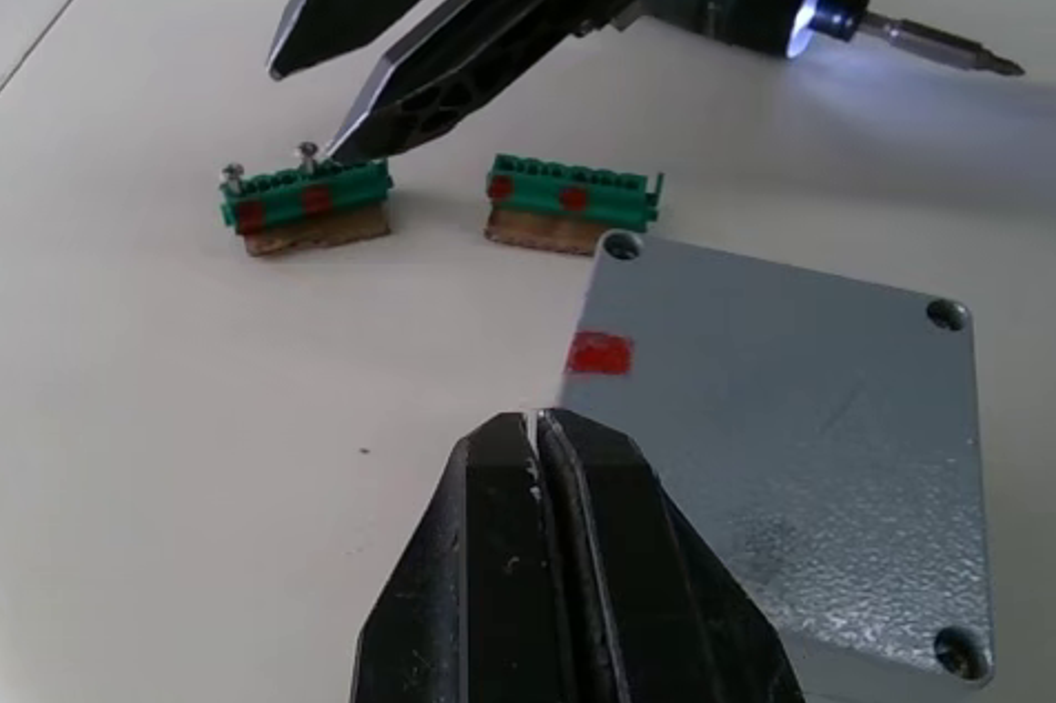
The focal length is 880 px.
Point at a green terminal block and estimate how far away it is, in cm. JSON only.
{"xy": [613, 198], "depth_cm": 25.0}
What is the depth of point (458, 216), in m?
0.270
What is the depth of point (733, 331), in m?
0.168
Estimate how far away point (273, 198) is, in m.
0.250
